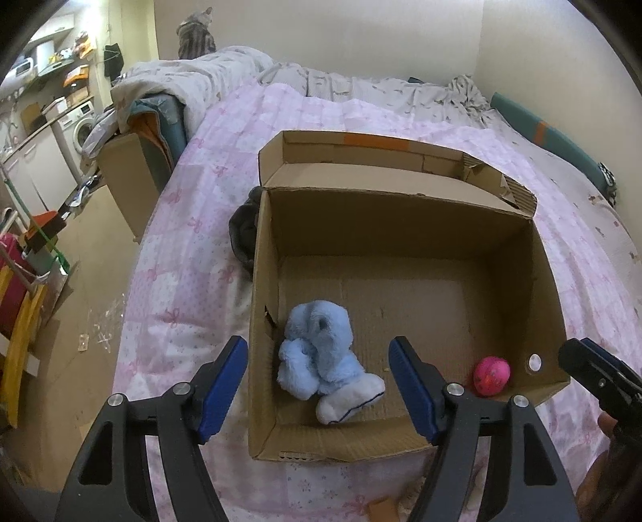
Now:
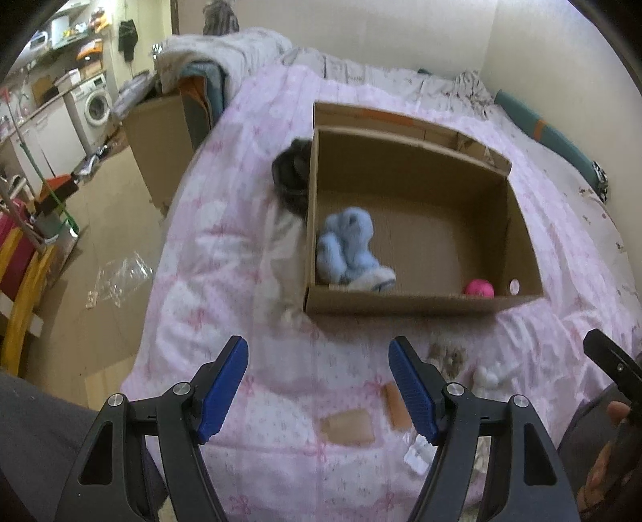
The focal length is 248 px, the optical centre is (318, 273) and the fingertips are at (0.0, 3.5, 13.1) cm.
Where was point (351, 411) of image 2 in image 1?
out of view
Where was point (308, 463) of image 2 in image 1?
out of view
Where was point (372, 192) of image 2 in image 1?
[358, 253]
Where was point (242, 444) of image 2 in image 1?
out of view
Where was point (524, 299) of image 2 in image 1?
[547, 384]
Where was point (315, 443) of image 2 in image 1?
out of view
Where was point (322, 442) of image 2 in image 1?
out of view
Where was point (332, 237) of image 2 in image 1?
[296, 347]
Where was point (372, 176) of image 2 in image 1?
[355, 236]
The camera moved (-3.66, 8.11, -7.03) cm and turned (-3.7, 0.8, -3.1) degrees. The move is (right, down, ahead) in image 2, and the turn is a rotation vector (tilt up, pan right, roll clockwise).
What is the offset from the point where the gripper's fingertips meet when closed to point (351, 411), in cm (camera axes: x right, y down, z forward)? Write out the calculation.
In image 1: out of view, so can't triangulate
Estimated depth ~ 20.8 cm
Right of the camera ~ 3.2 cm
Down from the camera ~ 13.1 cm
Offset = (right, down, depth) - fingertips = (3.2, 13.1, 20.8) - (0.0, 3.5, 13.1) = (3.2, 9.6, 7.7) cm
Between the fingers? no
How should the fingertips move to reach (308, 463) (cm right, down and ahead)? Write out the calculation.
In image 1: out of view, so can't triangulate
Estimated depth ~ 16.6 cm
Right of the camera ~ -0.8 cm
Down from the camera ~ 16.2 cm
Offset = (right, down, depth) - fingertips = (-0.8, 16.2, 16.6) - (0.0, 3.5, 13.1) = (-0.8, 12.7, 3.5) cm
Between the fingers? no
